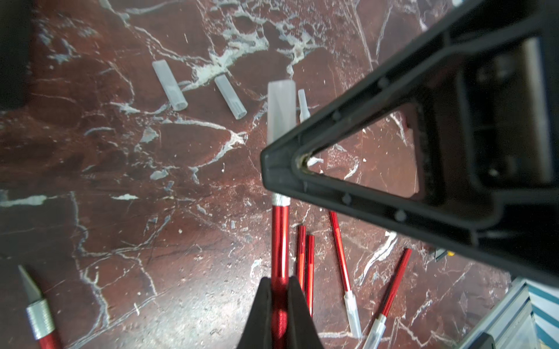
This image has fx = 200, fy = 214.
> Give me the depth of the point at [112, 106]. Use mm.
154 millimetres.
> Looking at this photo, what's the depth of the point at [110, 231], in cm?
14.5 centimetres.
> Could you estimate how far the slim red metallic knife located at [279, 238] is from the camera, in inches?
3.3 inches.
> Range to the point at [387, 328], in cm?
25.3 centimetres.
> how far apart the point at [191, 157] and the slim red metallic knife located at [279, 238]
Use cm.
12.7 centimetres.
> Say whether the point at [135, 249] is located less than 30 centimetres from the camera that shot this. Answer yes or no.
Yes.
